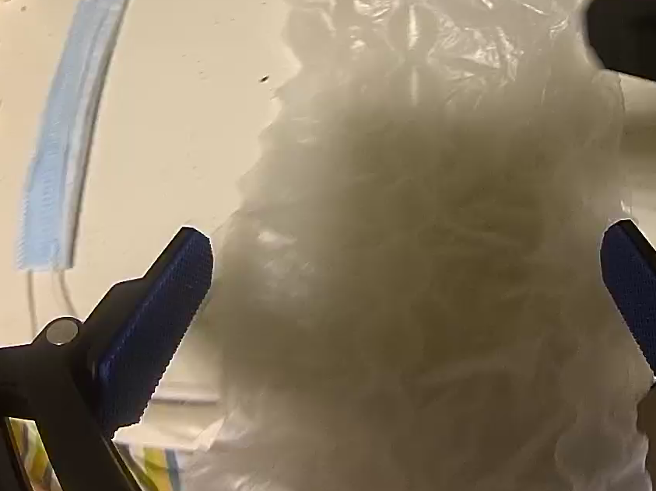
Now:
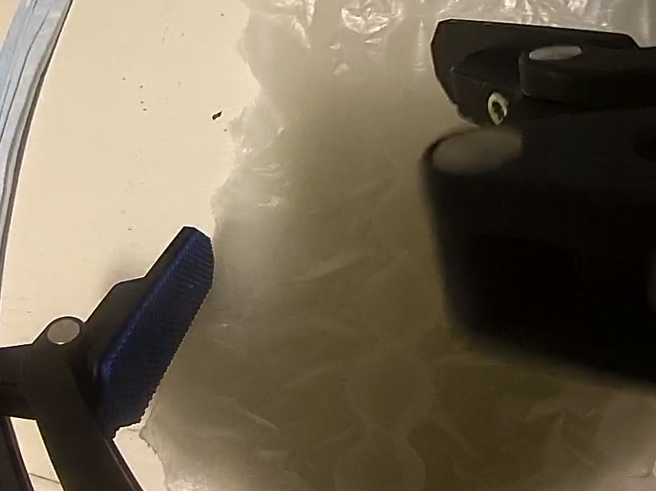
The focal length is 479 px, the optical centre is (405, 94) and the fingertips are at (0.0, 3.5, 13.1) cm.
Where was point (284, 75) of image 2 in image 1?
[315, 53]
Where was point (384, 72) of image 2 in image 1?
[388, 47]
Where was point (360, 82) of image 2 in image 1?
[371, 55]
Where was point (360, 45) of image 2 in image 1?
[369, 25]
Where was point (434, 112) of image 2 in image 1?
[427, 81]
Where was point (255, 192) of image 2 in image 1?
[298, 155]
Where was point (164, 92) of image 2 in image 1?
[221, 63]
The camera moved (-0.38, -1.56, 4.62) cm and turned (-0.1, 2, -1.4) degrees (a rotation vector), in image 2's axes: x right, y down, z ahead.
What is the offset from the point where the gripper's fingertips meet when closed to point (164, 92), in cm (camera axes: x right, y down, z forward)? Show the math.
In image 1: (221, 63)
Lens distortion: too large to triangulate
Depth by eye: about 15.8 cm
Right of the camera: about -8.7 cm
Down from the camera: about -0.1 cm
From the fingertips = (right, down, depth) - fingertips = (-8.7, -0.1, 15.8) - (0.0, 3.5, 13.1) = (-8.7, -3.6, 2.7) cm
Between the fingers? no
